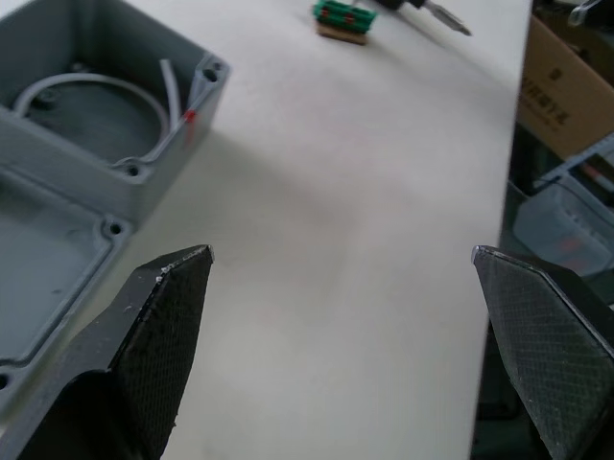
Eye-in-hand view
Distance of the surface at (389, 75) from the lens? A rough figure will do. 12 inches
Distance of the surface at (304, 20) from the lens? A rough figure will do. 11 inches
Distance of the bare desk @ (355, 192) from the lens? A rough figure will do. 9 inches
